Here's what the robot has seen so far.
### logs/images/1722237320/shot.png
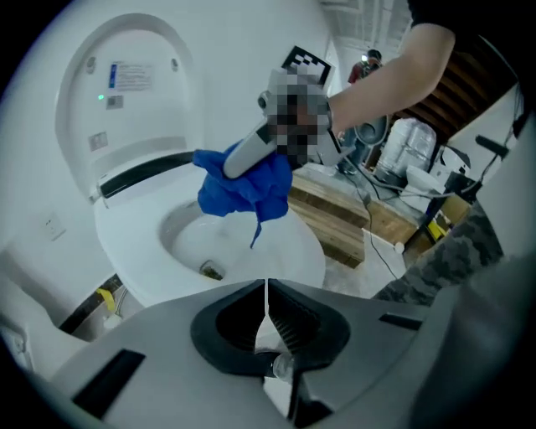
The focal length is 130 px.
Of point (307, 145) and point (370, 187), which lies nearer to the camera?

Point (307, 145).

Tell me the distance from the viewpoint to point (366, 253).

30.7 inches.

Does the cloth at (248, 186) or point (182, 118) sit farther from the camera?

Point (182, 118).

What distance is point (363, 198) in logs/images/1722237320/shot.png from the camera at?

39.7 inches.

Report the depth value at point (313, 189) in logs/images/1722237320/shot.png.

40.8 inches.

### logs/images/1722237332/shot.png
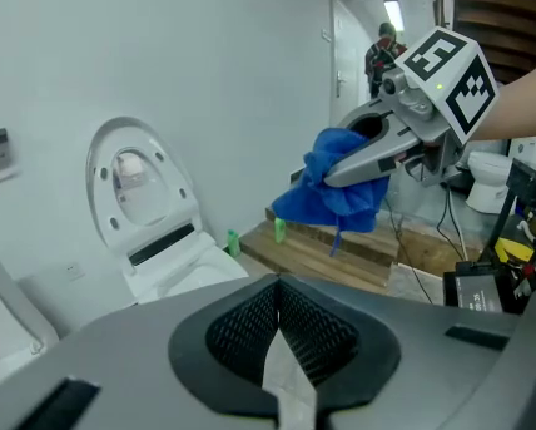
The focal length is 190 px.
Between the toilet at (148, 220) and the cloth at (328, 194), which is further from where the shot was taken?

The toilet.

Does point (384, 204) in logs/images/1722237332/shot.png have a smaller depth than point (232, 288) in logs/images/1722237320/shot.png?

No.

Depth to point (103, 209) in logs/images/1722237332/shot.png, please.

22.4 inches.

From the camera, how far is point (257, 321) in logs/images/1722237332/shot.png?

3.8 inches.

